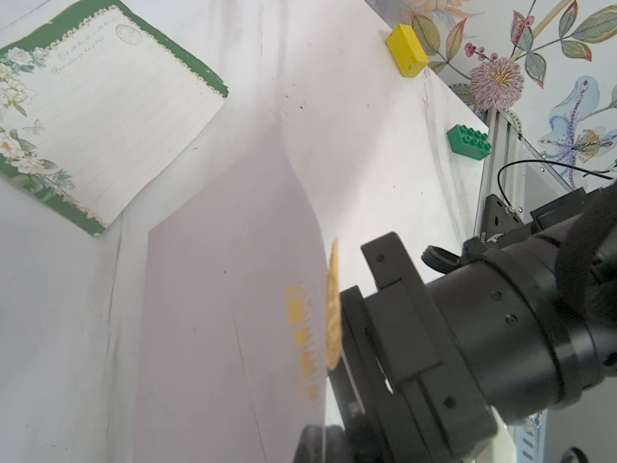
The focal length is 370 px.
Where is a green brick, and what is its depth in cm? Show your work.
Position in the image: (469, 142)
Opposite edges: (447, 134), (490, 150)
Size in pixels = √((490 - 447)² + (150 - 134)²) = 46 px
True size ≈ 6.9 cm
Distance = focal length × true size / size in pixels = 370 × 6.9 / 46 = 55.5 cm
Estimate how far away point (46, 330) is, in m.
0.210
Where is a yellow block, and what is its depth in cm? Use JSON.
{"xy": [410, 57], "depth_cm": 50.8}
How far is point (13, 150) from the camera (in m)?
0.230
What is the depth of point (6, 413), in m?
0.190
